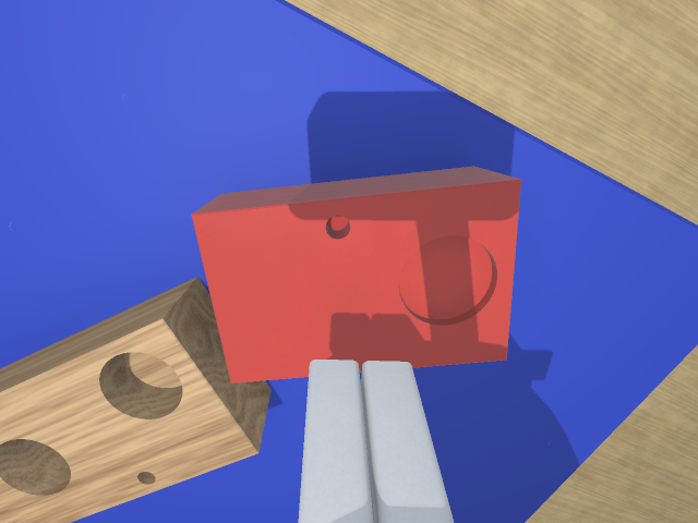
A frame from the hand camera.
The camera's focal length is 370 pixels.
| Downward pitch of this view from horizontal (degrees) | 69 |
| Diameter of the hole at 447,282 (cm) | 4 |
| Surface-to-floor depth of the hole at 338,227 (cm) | 1 |
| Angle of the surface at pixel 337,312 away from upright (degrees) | 90 |
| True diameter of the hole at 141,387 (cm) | 3 |
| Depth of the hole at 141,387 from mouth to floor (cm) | 2 |
